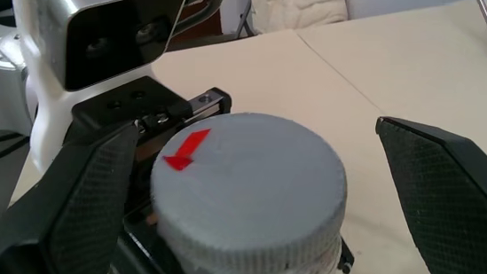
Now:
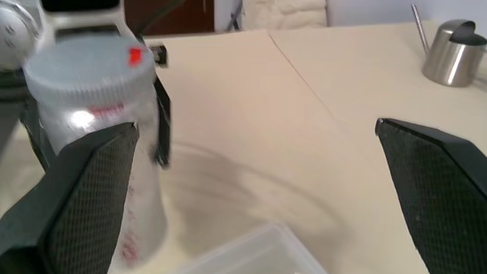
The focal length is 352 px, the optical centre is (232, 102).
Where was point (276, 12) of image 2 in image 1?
[291, 8]
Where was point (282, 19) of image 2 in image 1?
[299, 15]
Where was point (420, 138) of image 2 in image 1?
on the gripper
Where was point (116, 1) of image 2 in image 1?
moved
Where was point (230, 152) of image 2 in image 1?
hidden
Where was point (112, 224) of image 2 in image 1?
on the gripper
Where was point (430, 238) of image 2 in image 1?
on the gripper
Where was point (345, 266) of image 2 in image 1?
out of view
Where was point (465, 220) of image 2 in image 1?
on the gripper
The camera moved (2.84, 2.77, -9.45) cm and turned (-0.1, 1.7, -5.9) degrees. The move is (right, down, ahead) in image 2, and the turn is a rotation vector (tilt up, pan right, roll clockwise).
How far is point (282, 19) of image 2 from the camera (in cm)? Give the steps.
Match in image 1: (299, 15)
Lens distortion: small
With the camera's turn undone = (299, 15) rotated by (0.1, -1.7, 5.9) degrees = (297, 22)
Disparity in x = 297 - 282 = 15 px
Pixels from centre = 297 - 232 = 65 px
Depth = (focal length · move right - pixels from centre · move ahead) / disparity = (352 · 2.84 - 65 · (-9.45)) / 15 = (999.68 - (-614.25)) / 15 = 1613.93 / 15 = 107.6 cm
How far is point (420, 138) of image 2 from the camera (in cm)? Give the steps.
Match in image 1: it moves with the camera, so can't triangulate
Depth ≈ 8.0 cm
